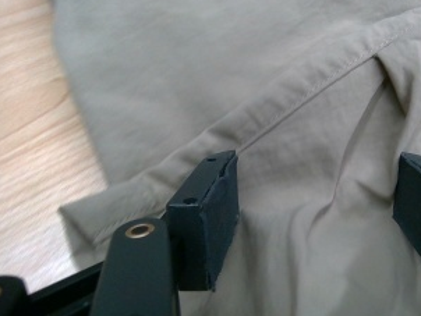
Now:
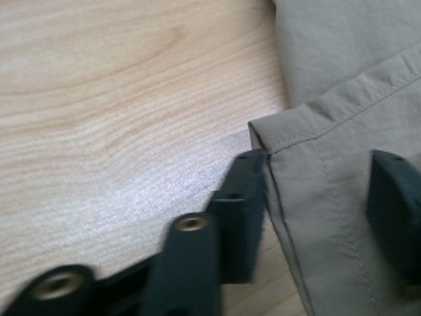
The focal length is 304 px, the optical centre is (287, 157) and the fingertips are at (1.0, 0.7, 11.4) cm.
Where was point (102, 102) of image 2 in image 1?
out of view
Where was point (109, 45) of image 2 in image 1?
out of view
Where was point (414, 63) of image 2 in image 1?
[260, 114]
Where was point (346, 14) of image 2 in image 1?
[161, 75]
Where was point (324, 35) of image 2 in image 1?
[140, 104]
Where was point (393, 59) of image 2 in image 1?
[234, 113]
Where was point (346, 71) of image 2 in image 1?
[178, 139]
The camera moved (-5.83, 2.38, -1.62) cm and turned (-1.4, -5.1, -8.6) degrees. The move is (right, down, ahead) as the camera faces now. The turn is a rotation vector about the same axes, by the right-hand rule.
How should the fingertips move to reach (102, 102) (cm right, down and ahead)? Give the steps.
Same point in image 1: out of view, so can't triangulate
Depth by eye ≈ 12.0 cm
Right of the camera = (x - centre x) × depth / focal length = (102 - 287) × 12.0 / 304 = -7.3 cm
Down from the camera = (y - centre y) × depth / focal length = (102 - 157) × 12.0 / 304 = -2.2 cm
Offset = (right, down, depth) - fingertips = (-7.3, -2.2, 12.0) - (1.0, 0.7, 11.4) = (-8.3, -2.9, 0.6) cm
If I closed now, would that point be between the fingertips? no
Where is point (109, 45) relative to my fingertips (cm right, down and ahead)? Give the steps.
Same point in image 1: out of view, so can't triangulate
Depth by eye ≈ 13.2 cm
Right of the camera ≈ -7.8 cm
Down from the camera ≈ -5.0 cm
Offset = (right, down, depth) - fingertips = (-7.8, -5.0, 13.2) - (1.0, 0.7, 11.4) = (-8.8, -5.7, 1.8) cm
If I closed now, would that point be between the fingertips? no
